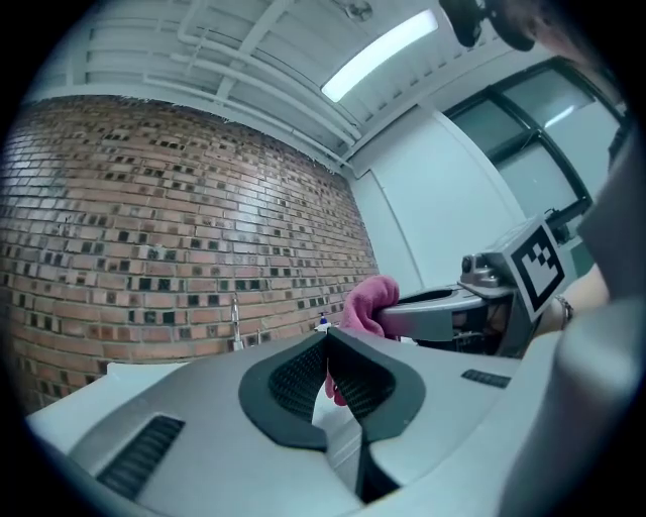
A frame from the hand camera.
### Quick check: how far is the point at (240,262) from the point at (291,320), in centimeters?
about 37.9cm

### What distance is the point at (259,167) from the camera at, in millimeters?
about 961mm

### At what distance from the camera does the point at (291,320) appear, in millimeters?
about 723mm

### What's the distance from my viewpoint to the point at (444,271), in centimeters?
about 111.4cm

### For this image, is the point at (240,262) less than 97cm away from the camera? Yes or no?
yes

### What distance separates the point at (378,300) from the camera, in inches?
about 5.5in

